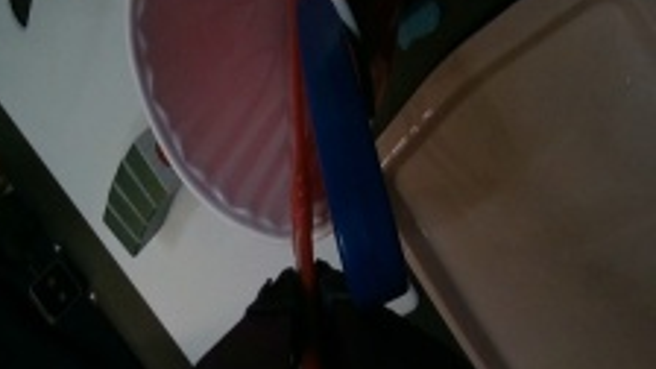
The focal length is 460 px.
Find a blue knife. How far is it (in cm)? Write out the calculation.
Pixel: (344, 171)
Edges: (318, 152), (372, 139)
Apparent size = √((372 − 318)² + (152 − 139)²) = 56 px
Real size ≈ 1.3 cm
Depth = focal length × real size ÷ apparent size = 460 × 1.3 ÷ 56 = 10.7 cm
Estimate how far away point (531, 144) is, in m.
0.225
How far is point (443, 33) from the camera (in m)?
0.225
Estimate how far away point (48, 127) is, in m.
0.439
